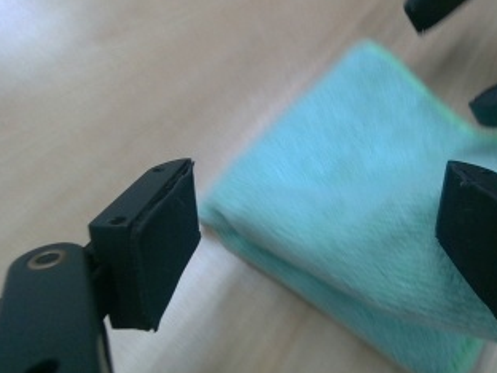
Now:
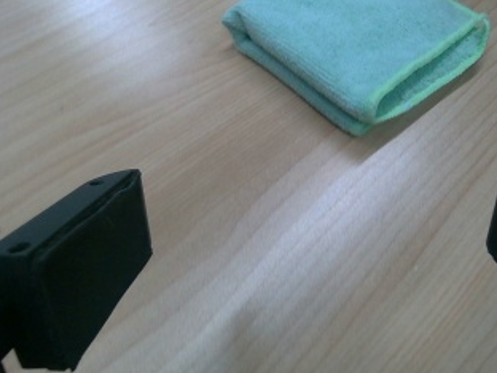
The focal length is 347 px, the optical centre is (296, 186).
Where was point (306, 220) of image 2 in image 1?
[145, 352]
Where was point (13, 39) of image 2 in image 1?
out of view
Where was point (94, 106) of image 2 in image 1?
out of view
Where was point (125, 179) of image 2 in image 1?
on the gripper
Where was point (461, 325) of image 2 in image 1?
out of view
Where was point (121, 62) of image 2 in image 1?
out of view
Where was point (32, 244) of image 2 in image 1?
on the gripper
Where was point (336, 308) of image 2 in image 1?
out of view
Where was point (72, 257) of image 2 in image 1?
on the gripper
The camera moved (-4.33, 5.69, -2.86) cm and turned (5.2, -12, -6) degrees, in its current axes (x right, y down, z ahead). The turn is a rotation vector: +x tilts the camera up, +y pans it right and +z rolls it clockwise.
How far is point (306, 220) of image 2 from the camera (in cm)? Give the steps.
Same point in image 1: (145, 352)
Lens distortion: small
Corrected for the turn = (145, 352) rotated by (-5.2, 12, 6) degrees = (203, 366)
Parallax in y = 366 - 220 = 146 px
Pixels from centre = 366 - 186 = 180 px
Depth = (focal length · move down - pixels from centre · move ahead) / parallax = (347 · 5.69 - 180 · (-2.86)) / 146 = (1974.43 - (-514.8)) / 146 = 2489.23 / 146 = 17.0 cm
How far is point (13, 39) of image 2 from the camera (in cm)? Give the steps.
Same point in image 1: out of view, so can't triangulate
Estimated depth ≈ 24.5 cm
